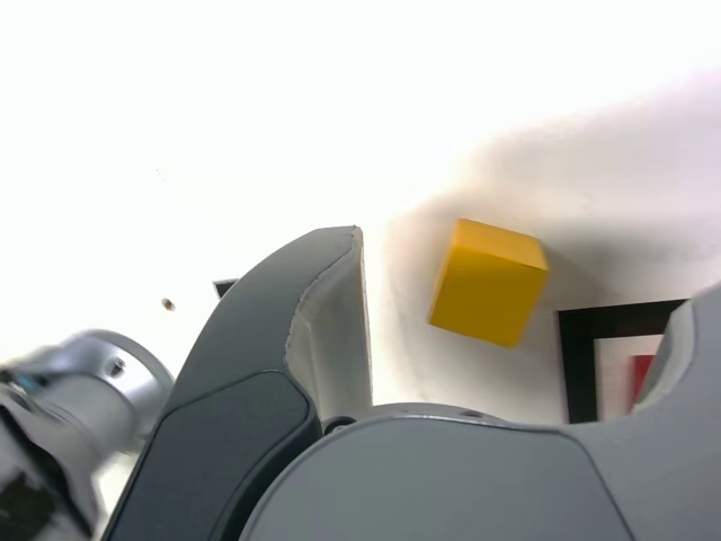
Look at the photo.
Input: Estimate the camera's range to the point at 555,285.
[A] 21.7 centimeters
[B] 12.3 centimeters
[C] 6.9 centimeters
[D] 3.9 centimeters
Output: [A]
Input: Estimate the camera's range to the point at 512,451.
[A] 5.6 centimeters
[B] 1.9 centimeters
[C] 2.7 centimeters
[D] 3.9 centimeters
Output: [A]
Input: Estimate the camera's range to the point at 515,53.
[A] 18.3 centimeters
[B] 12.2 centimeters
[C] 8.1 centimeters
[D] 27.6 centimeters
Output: [A]
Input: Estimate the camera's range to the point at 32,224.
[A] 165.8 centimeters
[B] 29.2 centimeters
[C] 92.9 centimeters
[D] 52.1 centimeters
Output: [B]
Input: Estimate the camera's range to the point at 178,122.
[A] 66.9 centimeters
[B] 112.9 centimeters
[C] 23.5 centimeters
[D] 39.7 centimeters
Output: [C]
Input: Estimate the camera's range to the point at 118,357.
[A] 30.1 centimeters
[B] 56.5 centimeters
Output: [A]
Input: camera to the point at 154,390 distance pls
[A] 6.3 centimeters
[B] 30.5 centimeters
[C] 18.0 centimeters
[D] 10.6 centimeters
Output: [B]
